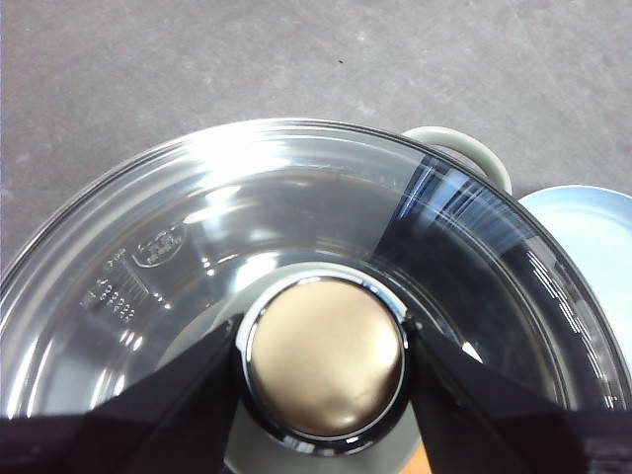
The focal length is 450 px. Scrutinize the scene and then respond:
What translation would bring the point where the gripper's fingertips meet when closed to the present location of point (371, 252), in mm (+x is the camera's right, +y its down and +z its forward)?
(23, -20, 75)

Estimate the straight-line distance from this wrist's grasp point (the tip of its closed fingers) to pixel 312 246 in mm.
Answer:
80

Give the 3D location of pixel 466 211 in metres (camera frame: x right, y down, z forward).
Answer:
(0.062, -0.011, 0.194)

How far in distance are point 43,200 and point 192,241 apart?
20.4cm

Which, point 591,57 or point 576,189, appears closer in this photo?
point 576,189

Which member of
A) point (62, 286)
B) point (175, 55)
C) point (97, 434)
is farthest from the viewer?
point (175, 55)

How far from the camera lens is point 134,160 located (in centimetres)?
18.6

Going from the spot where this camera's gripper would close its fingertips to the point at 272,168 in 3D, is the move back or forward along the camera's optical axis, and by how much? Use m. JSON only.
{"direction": "forward", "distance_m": 0.063}

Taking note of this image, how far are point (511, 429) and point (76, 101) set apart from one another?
410mm

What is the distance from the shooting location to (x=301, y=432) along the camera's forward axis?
102 mm

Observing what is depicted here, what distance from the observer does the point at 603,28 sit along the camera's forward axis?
0.485m

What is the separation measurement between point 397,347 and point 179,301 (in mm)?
124

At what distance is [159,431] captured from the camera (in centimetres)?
8.0

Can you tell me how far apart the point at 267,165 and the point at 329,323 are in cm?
10.5

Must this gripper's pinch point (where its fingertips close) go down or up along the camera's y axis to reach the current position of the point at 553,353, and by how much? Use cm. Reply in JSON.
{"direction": "down", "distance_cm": 2.1}

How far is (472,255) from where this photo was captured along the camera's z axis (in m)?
0.196

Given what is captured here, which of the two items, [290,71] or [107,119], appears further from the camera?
[290,71]

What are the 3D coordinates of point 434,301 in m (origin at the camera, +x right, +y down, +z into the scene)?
(0.050, 0.029, 0.204)

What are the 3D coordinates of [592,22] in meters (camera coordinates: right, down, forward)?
(0.293, -0.234, 0.488)

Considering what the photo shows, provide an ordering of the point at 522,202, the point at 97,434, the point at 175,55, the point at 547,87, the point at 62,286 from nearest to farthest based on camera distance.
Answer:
1. the point at 97,434
2. the point at 62,286
3. the point at 522,202
4. the point at 175,55
5. the point at 547,87

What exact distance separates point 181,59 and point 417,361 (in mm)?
381

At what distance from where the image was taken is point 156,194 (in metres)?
0.189

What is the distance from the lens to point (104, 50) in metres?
0.402

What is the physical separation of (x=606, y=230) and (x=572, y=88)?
15.9 centimetres

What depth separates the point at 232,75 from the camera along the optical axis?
0.405 meters

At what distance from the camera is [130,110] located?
37.7cm

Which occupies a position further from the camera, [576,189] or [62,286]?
[576,189]
